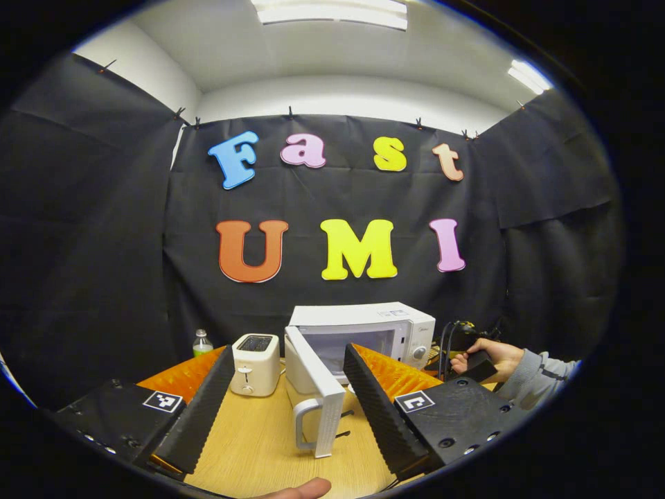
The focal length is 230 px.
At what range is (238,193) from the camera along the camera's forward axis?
88.0 cm

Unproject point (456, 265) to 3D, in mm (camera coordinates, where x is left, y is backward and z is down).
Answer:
(-618, -975, 86)

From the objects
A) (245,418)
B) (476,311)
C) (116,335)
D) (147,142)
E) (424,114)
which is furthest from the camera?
(424,114)

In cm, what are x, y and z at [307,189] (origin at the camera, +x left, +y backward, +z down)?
(10.5, -93.7, -29.9)

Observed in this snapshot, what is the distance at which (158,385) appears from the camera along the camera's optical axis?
6.3 centimetres

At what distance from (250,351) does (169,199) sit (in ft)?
2.594

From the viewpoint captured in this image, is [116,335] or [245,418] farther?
[116,335]

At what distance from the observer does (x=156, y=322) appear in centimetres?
61.8

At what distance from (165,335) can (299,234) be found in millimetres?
757

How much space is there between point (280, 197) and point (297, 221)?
141 mm

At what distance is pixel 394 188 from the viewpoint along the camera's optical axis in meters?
1.008

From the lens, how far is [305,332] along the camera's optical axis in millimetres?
511

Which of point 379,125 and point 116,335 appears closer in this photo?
point 116,335

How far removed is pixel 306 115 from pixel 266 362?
125.1 cm

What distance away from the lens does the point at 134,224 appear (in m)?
0.568

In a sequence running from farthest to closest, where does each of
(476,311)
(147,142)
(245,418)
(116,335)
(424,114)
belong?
(424,114) → (476,311) → (147,142) → (116,335) → (245,418)

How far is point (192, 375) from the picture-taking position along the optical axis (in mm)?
84

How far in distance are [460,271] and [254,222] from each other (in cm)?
100.9

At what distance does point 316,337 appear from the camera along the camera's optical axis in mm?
542

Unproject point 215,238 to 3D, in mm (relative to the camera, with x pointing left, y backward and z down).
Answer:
(481, -820, -53)

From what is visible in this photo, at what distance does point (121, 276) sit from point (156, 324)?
0.267m

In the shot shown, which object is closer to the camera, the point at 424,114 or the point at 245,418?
the point at 245,418

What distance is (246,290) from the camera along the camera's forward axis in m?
0.817
